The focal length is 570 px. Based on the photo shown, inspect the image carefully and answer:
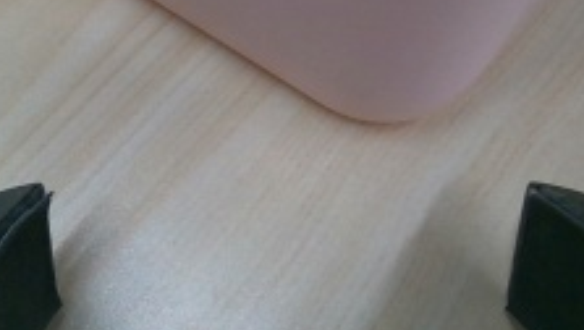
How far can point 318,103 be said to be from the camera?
145mm

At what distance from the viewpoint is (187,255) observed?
0.122 m

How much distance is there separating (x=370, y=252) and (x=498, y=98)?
56mm

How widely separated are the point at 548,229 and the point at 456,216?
0.043m

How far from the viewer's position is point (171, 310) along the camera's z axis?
11.6 cm

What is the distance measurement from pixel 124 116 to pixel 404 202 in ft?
0.230

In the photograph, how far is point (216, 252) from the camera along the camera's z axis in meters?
0.123

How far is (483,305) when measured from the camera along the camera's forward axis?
4.92 inches

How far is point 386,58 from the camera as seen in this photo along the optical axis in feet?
0.387

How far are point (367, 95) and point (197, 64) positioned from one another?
0.155 ft

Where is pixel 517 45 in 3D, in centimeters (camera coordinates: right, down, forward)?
(6.0, -3.2, 16.1)

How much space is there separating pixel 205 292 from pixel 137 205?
26mm

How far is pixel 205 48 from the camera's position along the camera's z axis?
15.3 cm

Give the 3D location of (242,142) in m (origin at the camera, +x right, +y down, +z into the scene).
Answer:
(-0.012, -0.005, 0.137)

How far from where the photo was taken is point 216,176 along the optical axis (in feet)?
0.434

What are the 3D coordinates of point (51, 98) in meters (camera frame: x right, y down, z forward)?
(-0.061, -0.017, 0.137)

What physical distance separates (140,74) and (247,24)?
0.107 feet

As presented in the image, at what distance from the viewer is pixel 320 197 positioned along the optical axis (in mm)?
133
